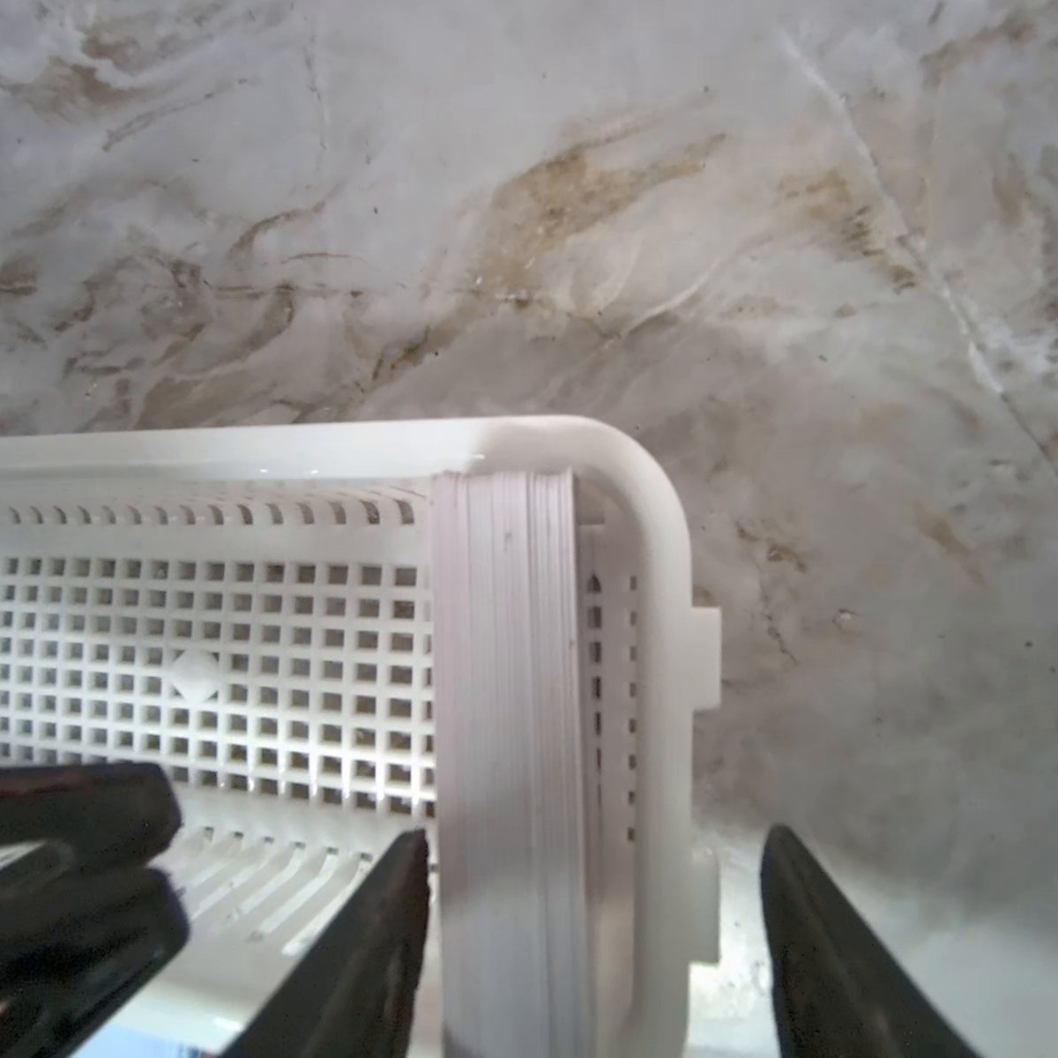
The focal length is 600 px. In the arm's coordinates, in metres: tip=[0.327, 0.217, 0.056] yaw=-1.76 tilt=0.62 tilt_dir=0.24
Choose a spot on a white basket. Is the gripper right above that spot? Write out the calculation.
White basket: pixel (99, 597)
Going straight down, the gripper lands at: (587, 864)
Offset right in the image ≈ -0.157 m
Offset up in the image ≈ 0.037 m
Image right, in the arm's axes = (cos(yaw), sin(yaw)) = (cos(-1.76), sin(-1.76)) = (-0.188, -0.982)
Image up, in the arm's axes = (-sin(yaw), cos(yaw)) = (0.982, -0.188)
Move = offset right · image right + offset up · image up = -0.157 · (-0.188, -0.982) + 0.037 · (0.982, -0.188) = (0.066, 0.147) m
New position = tip + move = (0.327, 0.217) + (0.066, 0.147) = (0.393, 0.364) m
Length of the move = √(0.066² + 0.147²) = 0.161 m
Lined up (within 0.02 m)? 0.161 ≥ 0.02, so no
